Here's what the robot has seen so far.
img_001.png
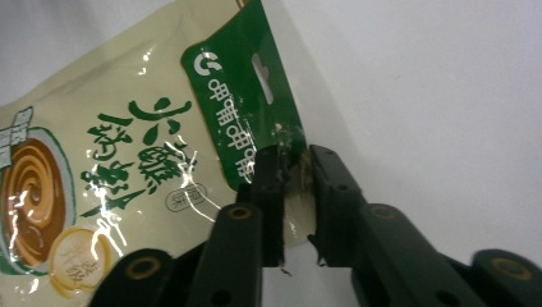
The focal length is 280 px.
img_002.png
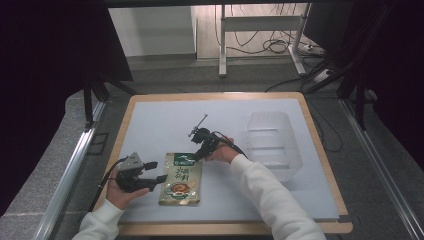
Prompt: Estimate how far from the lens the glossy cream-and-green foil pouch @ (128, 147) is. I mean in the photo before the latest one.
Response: 122 mm

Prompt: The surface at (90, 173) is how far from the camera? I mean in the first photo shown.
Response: 122 mm

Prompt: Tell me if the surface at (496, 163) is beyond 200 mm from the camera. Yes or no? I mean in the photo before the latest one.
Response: no

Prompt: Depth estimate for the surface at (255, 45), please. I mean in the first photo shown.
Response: 101 mm

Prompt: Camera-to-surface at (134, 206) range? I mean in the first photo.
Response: 116 mm

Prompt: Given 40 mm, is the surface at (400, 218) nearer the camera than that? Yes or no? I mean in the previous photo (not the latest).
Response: no

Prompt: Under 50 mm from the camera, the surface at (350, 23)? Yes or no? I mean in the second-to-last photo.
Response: no

